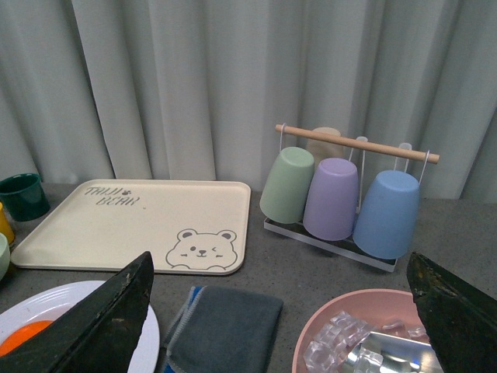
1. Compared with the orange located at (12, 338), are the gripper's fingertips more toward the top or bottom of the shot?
Top
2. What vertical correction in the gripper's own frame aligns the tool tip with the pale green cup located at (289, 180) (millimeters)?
151 down
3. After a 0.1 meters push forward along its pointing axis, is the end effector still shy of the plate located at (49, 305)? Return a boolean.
True
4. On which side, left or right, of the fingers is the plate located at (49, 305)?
left
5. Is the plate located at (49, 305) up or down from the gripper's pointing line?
down
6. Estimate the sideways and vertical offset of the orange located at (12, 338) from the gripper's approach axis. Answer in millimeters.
271 to the left / 243 down
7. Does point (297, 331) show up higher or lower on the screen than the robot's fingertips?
Lower
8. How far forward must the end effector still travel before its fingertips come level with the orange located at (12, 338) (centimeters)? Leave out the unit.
13.6
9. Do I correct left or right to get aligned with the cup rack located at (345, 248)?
right
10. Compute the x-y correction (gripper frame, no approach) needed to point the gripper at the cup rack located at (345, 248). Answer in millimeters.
148 to the right / 261 down
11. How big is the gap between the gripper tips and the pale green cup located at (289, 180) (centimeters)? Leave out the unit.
37.0
